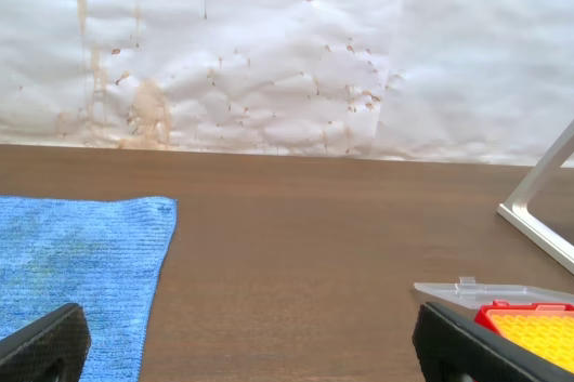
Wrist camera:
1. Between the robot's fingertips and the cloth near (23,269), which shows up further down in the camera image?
the robot's fingertips
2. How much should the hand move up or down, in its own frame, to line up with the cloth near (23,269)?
down by 0.144m
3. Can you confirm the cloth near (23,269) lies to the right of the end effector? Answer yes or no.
no
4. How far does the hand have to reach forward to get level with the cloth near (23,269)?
approx. 0.189m
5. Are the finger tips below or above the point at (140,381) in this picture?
above
